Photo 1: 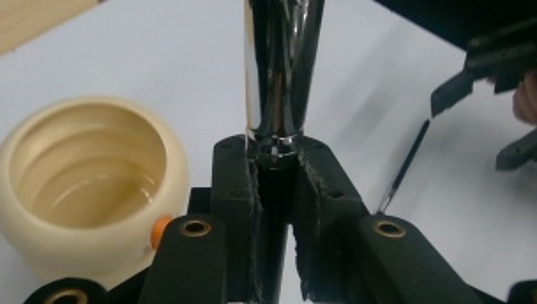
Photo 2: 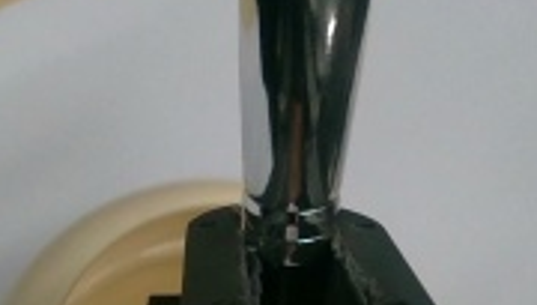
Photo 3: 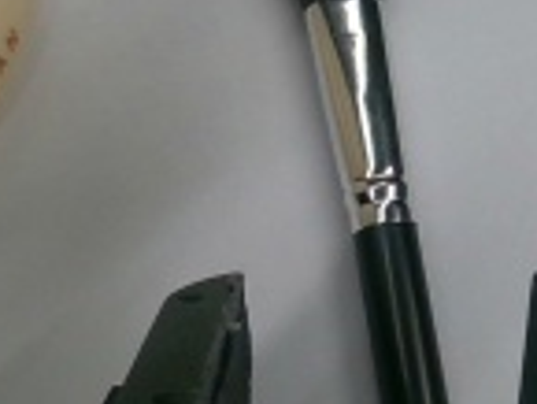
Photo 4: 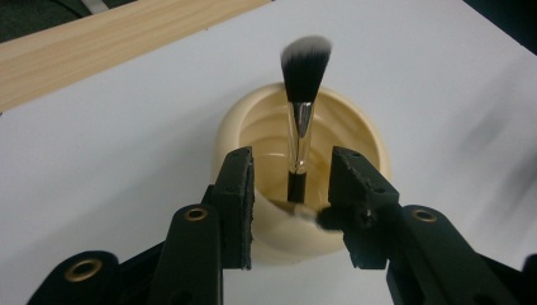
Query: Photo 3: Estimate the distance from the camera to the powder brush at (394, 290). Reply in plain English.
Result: Along the camera's viewing axis, the powder brush at (394, 290) is 143 mm out.
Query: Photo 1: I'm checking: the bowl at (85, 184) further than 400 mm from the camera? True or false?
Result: False.
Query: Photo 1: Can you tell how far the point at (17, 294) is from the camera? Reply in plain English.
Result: The point at (17, 294) sits 233 mm from the camera.
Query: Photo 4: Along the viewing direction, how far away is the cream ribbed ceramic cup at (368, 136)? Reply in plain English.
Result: The camera depth at the cream ribbed ceramic cup at (368, 136) is 160 mm.
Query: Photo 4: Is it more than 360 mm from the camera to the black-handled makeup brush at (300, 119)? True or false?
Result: False.
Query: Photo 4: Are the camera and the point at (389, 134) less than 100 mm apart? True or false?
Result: False.
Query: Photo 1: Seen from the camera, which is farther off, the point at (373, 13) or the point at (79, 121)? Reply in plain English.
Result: Of the point at (373, 13) and the point at (79, 121), the more remote from the camera is the point at (373, 13).
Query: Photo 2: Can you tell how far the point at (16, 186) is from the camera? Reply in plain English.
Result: The point at (16, 186) sits 237 mm from the camera.
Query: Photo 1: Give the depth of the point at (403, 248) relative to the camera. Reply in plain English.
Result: The distance from the camera to the point at (403, 248) is 68 mm.
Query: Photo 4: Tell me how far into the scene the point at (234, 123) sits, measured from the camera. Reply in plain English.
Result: The photo places the point at (234, 123) at a depth of 145 mm.
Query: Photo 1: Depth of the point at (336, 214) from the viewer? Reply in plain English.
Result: The point at (336, 214) has a depth from the camera of 78 mm.
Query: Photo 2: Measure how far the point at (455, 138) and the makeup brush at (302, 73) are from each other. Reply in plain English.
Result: The vector from the point at (455, 138) to the makeup brush at (302, 73) has a length of 252 mm.
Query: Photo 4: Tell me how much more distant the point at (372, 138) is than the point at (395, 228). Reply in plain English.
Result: From the camera, the point at (372, 138) is more distant than the point at (395, 228) by 86 mm.
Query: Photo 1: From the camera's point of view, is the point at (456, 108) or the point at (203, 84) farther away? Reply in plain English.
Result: Between the point at (203, 84) and the point at (456, 108), the more distant from the lens is the point at (456, 108).
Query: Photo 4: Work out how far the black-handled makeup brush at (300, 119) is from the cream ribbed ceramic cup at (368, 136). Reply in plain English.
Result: The straight-line distance between the black-handled makeup brush at (300, 119) and the cream ribbed ceramic cup at (368, 136) is 41 mm.
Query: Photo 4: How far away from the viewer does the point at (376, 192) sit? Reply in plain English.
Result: The point at (376, 192) has a depth from the camera of 77 mm.
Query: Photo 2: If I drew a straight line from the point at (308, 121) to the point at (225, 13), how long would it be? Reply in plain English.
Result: distance from the point at (308, 121) to the point at (225, 13) is roughly 249 mm
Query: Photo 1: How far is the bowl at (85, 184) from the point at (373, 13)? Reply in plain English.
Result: Between the bowl at (85, 184) and the point at (373, 13), the distance is 438 mm.
